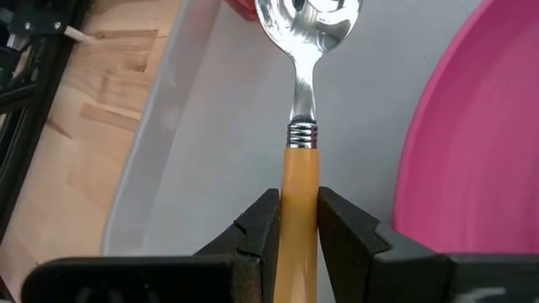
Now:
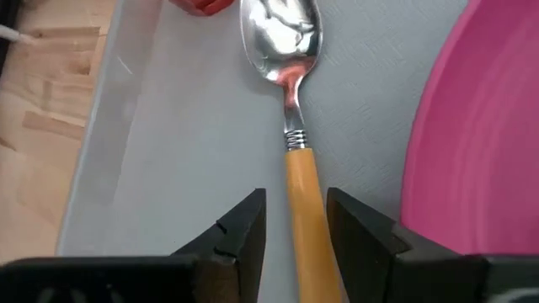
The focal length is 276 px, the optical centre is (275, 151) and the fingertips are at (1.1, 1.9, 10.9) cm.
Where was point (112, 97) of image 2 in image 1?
[165, 100]
